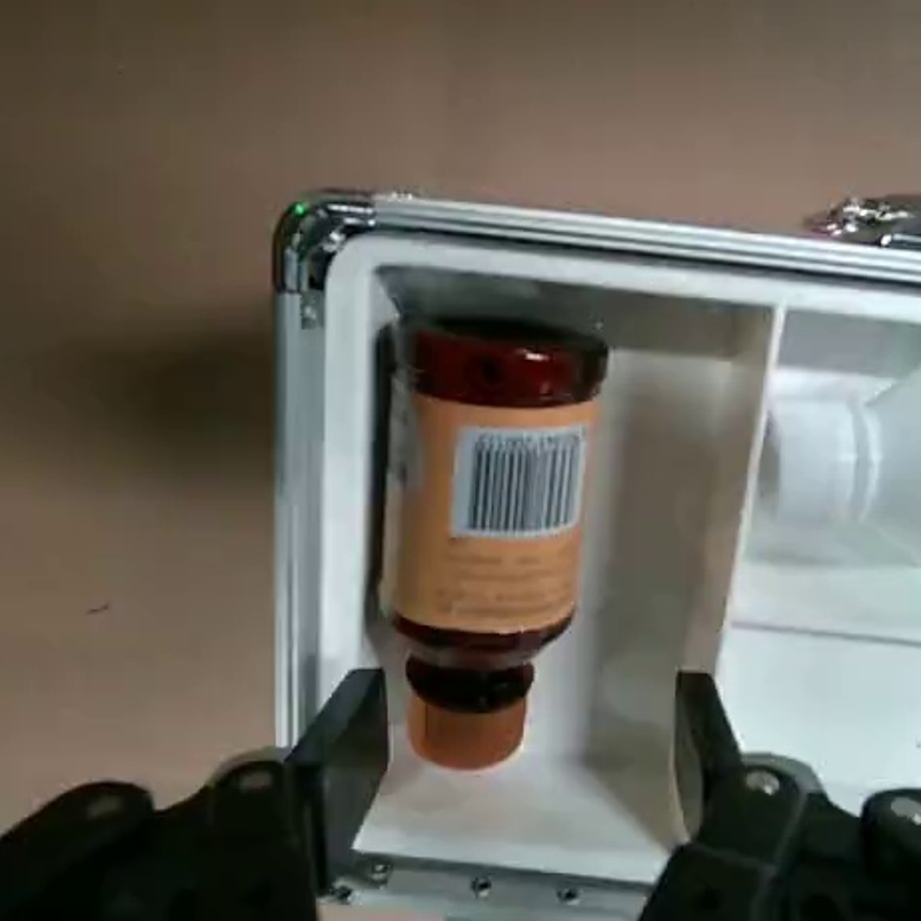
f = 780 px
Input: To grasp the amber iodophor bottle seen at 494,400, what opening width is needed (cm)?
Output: 3.9 centimeters
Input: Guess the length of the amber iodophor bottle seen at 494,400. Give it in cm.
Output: Somewhere around 9.7 centimeters.
